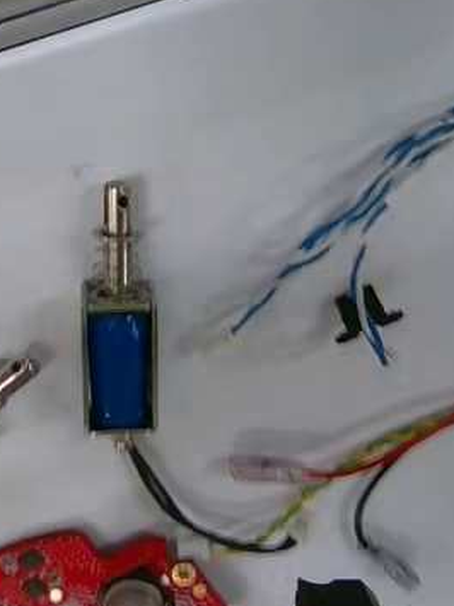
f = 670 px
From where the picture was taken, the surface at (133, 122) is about 12.7 centimetres away.
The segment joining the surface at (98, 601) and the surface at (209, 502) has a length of 3.9 centimetres.
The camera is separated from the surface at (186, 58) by 12.5 centimetres.
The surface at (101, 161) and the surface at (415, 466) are 11.8 centimetres apart.
